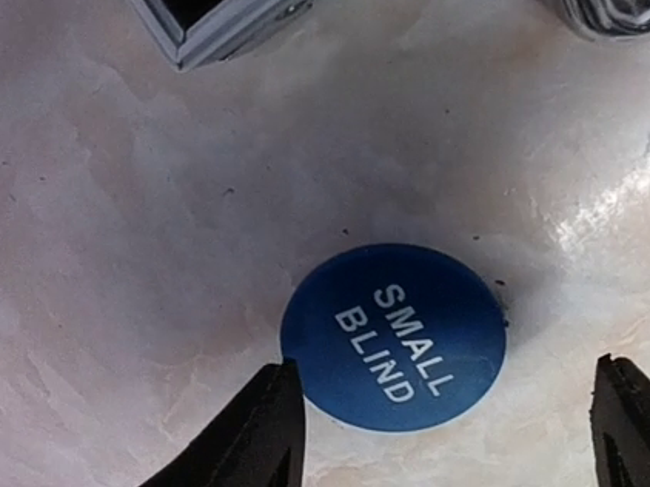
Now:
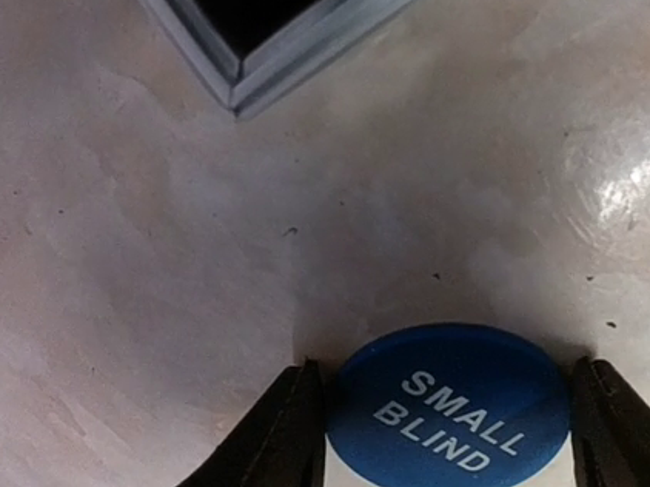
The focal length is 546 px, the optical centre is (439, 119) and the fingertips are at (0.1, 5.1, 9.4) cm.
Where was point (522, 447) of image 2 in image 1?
[448, 388]
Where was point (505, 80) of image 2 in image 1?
[396, 67]
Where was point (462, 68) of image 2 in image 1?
[362, 57]
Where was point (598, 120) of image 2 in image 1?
[475, 100]
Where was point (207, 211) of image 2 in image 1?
[162, 176]
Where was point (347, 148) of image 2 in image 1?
[272, 122]
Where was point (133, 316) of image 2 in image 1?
[97, 272]
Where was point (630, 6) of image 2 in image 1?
[498, 8]
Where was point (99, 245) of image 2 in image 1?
[72, 208]
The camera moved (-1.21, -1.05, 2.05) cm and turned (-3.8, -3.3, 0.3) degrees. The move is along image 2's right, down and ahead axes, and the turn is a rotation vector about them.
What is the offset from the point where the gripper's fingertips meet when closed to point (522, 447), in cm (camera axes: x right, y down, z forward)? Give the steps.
Same point in image 1: (448, 388)
Lens distortion: too large to triangulate
Estimated depth ≈ 9.2 cm
Right of the camera ≈ 1.6 cm
Down from the camera ≈ 6.4 cm
From the fingertips = (right, down, depth) − fingertips = (1.6, 6.4, 9.2) − (0.1, 5.1, 9.4) = (1.5, 1.3, -0.2) cm
Would closing now pinch that exact spot? maybe
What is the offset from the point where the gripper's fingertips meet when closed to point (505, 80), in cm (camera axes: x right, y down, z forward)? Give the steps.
Same point in image 1: (396, 67)
Lens distortion: small
With the camera's turn undone = (396, 67) rotated by (3.8, 3.3, -0.3) degrees = (427, 31)
Disparity in x = 427 − 505 = -78 px
Pixels from centre = 427 − 439 = -12 px
Depth = (focal length × move right − pixels from centre × move ahead) ÷ disparity = (546 × (-1.21) − (-12) × 2.05) ÷ (-78) = (-660.66 − (-24.6)) ÷ (-78) = -636.06 ÷ (-78) = 8.2 cm
Right of the camera = (x − centre x) × depth ÷ focal length = (505 − 439) × 8.2 ÷ 546 = 1.0 cm
Down from the camera = (y − centre y) × depth ÷ focal length = (80 − 119) × 8.2 ÷ 546 = -0.6 cm
From the fingertips = (right, down, depth) − fingertips = (1.0, -0.6, 8.2) − (0.1, 5.1, 9.4) = (0.9, -5.7, -1.2) cm
Would closing now pinch that exact spot? no
